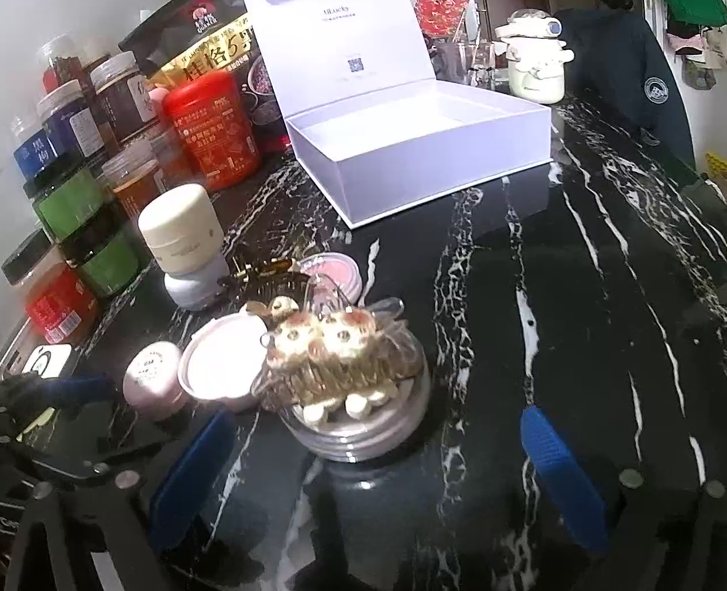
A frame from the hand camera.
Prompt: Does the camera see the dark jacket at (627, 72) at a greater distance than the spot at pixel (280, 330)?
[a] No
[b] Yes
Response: b

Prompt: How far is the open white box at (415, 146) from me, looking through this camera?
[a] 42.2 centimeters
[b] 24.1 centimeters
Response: b

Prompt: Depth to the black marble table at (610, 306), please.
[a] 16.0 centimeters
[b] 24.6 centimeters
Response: a

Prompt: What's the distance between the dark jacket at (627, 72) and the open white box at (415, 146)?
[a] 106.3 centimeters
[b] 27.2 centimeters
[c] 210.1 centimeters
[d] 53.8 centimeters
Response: d

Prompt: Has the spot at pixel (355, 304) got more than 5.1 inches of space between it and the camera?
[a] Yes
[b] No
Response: a

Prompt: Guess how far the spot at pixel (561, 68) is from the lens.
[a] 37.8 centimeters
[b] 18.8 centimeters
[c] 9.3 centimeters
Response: a

